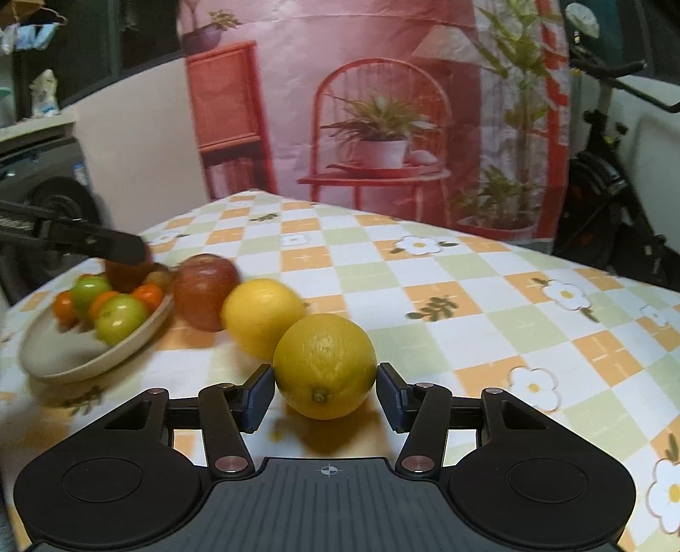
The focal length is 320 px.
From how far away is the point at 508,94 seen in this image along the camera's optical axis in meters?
0.71

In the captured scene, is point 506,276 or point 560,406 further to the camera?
point 506,276

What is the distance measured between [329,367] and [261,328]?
0.08 meters

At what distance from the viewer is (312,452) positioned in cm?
15.4

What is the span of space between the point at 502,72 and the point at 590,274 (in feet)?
2.66

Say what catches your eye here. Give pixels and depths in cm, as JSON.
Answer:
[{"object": "checked table", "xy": [425, 276], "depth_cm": 29.5}]

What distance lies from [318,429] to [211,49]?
0.92 metres

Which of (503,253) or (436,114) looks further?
(436,114)

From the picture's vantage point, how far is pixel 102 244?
14.8 centimetres

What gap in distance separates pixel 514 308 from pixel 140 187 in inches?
52.35

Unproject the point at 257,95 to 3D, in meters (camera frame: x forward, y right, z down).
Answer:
(0.710, -0.183, -0.538)

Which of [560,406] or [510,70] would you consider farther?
[510,70]

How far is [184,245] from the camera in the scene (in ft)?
1.39

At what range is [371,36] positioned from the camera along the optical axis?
2.081 feet

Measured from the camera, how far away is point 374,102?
29.29 inches

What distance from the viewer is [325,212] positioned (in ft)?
1.59

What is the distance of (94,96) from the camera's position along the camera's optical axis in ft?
2.76

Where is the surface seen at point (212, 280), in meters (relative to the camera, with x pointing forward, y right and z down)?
(0.223, -0.083, -0.012)
